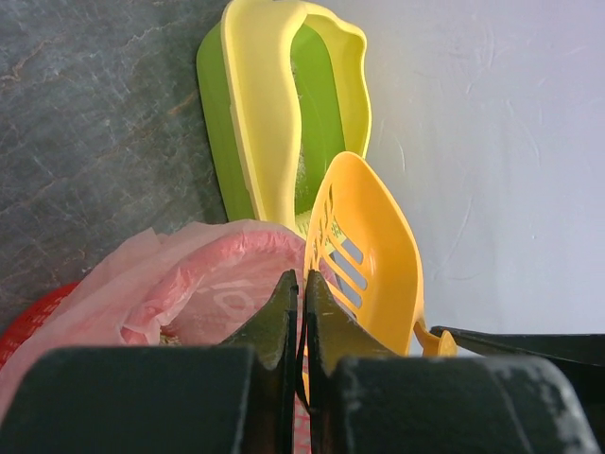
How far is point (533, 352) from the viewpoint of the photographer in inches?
9.32

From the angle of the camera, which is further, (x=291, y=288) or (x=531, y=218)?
(x=531, y=218)

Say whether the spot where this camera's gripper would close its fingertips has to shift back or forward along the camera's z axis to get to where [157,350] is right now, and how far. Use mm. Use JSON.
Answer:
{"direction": "back", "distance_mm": 115}

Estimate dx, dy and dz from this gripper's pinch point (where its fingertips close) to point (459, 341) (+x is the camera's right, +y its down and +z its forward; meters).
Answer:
(0.112, 0.063, 0.118)

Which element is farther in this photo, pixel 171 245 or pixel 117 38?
pixel 117 38

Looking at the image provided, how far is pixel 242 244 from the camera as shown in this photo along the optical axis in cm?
21.9

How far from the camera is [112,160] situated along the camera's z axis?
1.247 feet

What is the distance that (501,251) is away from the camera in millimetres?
665

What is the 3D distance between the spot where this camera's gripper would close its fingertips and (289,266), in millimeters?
131

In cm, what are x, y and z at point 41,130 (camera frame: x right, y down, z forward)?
(-23.7, -8.7, 32.5)

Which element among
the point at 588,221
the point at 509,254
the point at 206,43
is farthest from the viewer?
the point at 509,254

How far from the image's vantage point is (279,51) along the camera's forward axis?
0.40 metres

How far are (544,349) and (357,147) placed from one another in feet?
1.49

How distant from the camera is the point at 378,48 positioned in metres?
0.62

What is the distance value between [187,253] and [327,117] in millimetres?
513

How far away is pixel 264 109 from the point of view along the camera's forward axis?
42.3cm

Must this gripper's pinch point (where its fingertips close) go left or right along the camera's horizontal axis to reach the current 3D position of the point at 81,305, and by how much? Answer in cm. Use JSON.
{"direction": "left", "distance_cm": 12.5}

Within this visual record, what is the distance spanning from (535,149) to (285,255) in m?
0.51

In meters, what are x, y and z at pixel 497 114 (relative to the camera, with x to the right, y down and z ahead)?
(0.299, -0.178, 0.581)

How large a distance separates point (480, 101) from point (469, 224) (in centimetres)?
21.4

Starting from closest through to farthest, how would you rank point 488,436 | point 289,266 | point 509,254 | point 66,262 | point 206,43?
point 488,436, point 289,266, point 66,262, point 206,43, point 509,254

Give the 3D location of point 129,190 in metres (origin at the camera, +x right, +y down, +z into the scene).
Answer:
(-0.192, -0.040, 0.395)

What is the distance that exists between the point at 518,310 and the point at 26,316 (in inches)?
29.33

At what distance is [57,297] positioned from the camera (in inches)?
12.22

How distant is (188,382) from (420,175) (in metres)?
0.69

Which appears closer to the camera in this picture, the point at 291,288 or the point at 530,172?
the point at 291,288

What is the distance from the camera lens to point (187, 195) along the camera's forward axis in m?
0.46
